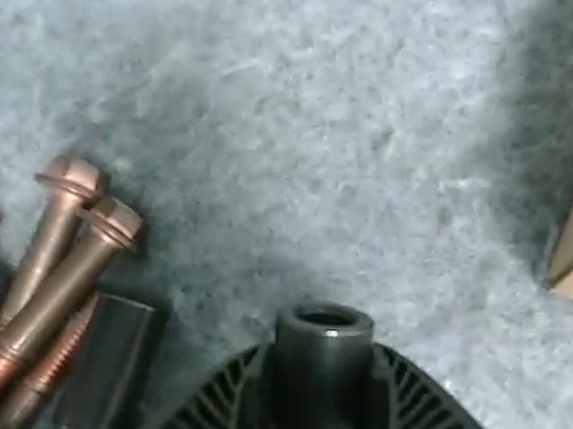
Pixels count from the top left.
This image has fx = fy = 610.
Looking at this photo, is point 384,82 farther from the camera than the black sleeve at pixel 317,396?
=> yep
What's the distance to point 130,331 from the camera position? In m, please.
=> 0.151 m
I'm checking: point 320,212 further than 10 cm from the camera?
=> yep
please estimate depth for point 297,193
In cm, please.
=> 17.0 cm
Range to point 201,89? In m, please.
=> 0.186 m
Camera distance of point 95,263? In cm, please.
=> 16.3 cm
